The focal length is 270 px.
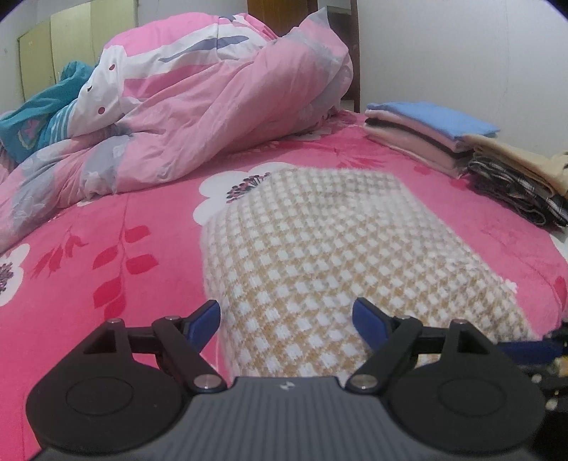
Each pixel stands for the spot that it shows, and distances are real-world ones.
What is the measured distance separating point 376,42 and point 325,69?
1.43m

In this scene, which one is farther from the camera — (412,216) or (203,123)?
(203,123)

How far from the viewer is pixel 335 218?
21.6 centimetres

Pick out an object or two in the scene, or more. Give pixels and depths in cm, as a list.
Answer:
- pink bed (105, 255): 33.5 cm

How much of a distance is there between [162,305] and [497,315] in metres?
0.30

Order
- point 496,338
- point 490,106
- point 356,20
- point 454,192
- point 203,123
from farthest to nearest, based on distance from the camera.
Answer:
1. point 356,20
2. point 490,106
3. point 203,123
4. point 454,192
5. point 496,338

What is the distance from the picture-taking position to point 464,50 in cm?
88.9

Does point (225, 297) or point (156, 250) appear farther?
point (156, 250)

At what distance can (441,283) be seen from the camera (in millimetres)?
155

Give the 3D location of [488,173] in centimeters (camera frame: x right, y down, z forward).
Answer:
(37.1, -12.7, 37.0)

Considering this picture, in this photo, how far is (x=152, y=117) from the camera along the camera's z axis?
54.2cm

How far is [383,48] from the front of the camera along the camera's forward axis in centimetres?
140.5

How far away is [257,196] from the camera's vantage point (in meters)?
0.24

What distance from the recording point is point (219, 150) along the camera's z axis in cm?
51.6

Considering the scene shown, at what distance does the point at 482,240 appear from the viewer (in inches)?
11.27

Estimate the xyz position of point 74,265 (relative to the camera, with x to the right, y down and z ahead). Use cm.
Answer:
(-33.6, 3.5, 32.0)

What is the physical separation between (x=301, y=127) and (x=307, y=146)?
0.291 feet

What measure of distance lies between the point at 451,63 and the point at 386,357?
167.0cm
